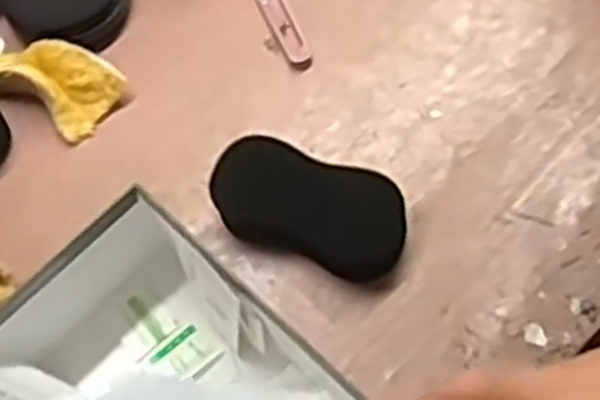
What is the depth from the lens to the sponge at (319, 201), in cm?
61.7
